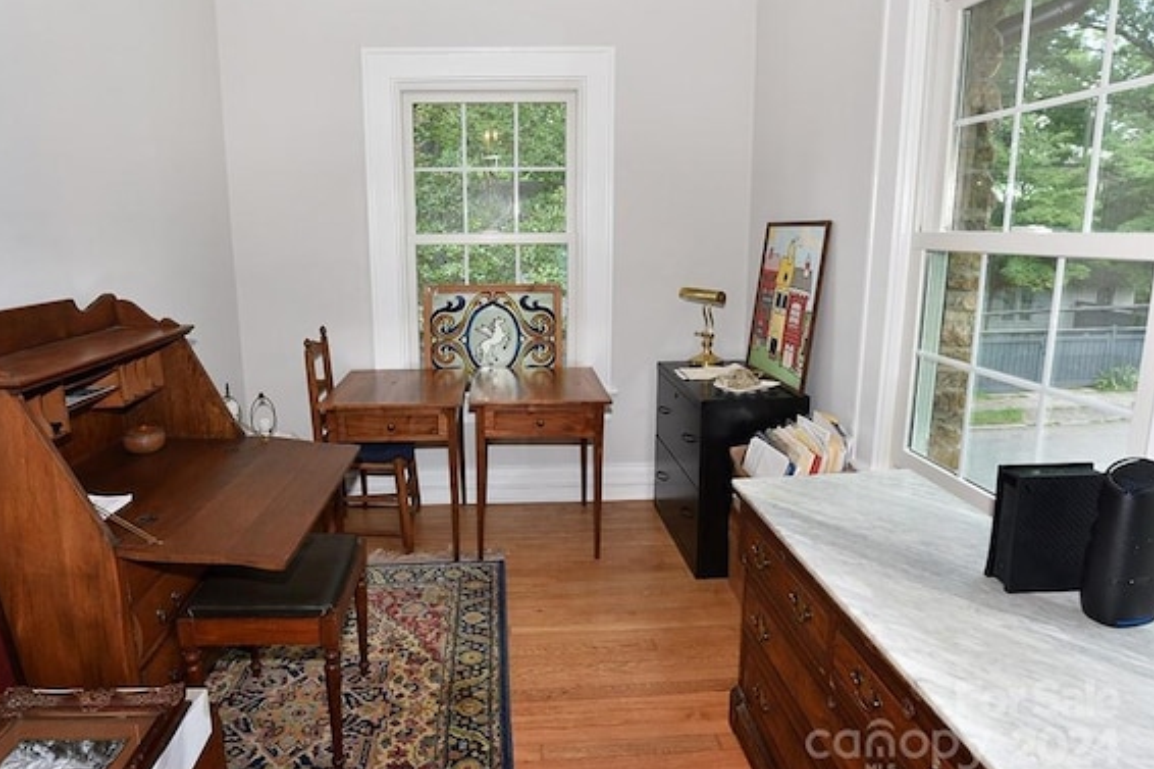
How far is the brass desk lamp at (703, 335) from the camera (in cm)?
310.4
